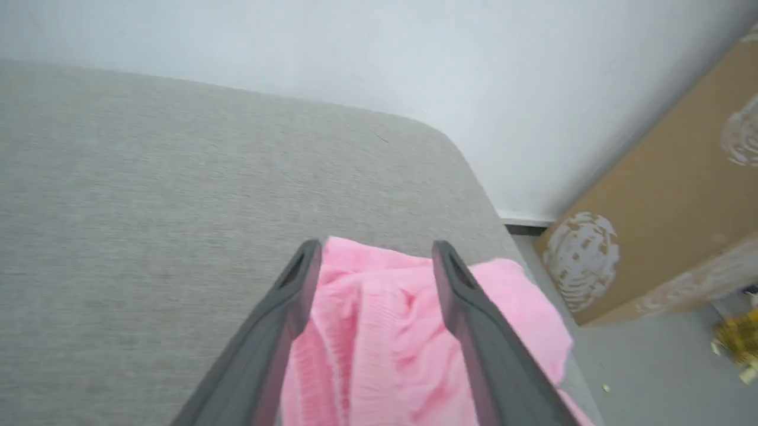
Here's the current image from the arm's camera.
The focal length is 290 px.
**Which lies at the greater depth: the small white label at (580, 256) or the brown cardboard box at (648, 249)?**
the small white label

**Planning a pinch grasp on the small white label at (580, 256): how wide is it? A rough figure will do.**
7 inches

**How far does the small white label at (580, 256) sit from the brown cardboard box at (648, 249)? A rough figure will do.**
6 inches

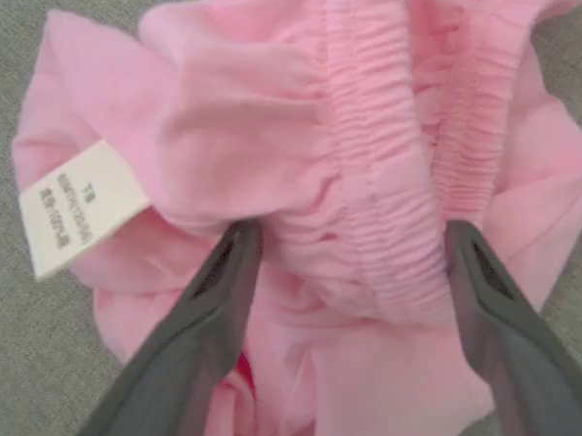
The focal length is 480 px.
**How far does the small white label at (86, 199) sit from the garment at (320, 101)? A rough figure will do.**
2 inches

